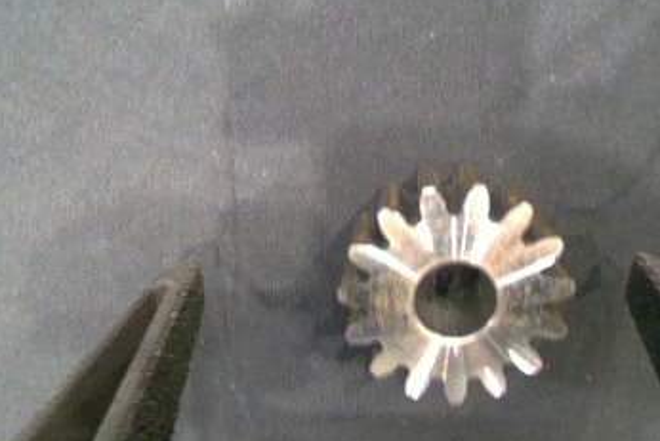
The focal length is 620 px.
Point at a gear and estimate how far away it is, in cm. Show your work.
Position in the image: (485, 293)
Opposite edges: (340, 294), (573, 294)
Size in the image = 573 - 340 = 233 px
Actual size ~ 4.1 cm
Distance from the camera = focal length * actual size / size in the image = 620 * 4.1 / 233 = 10.9 cm
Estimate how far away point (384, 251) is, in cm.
11.0
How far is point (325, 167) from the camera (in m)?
0.13
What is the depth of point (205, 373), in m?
0.15
